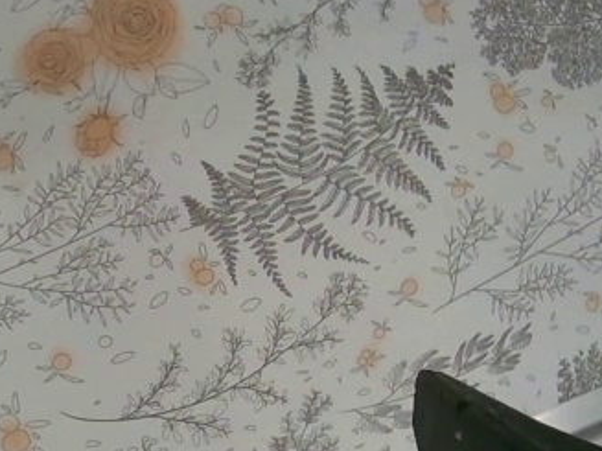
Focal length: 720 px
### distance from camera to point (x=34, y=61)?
32.5 centimeters

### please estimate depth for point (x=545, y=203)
40.9 centimeters

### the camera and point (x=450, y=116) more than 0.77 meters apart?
Nope

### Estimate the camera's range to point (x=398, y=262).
37.9 centimeters

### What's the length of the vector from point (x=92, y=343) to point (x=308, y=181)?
13.2 centimeters

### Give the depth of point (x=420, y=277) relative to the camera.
38.3 centimeters

